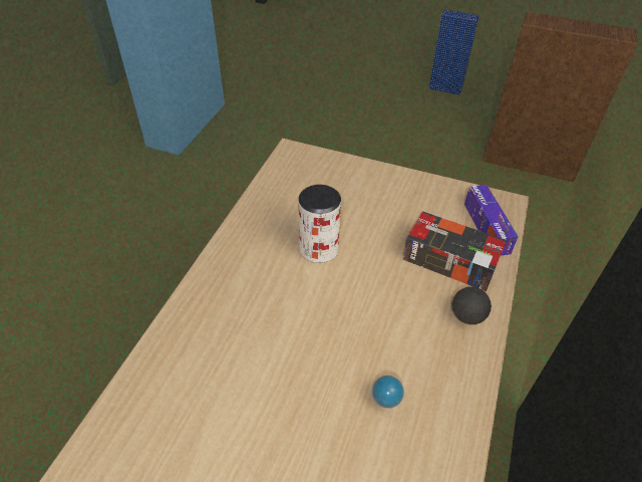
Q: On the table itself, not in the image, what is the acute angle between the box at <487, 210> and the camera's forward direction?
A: 12°
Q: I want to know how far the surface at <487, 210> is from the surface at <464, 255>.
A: 12.8 centimeters
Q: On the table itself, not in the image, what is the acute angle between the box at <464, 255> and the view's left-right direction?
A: 28°
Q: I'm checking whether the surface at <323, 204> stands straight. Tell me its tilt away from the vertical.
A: 88°
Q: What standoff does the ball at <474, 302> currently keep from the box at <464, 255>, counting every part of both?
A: 3.2 centimeters
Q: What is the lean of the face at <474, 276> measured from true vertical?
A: 0°
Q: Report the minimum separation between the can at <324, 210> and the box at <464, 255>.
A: 10.9 centimeters
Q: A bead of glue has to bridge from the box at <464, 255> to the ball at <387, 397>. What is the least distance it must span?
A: 22.4 centimeters
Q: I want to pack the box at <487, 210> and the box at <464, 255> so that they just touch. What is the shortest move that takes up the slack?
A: 0.6 centimeters
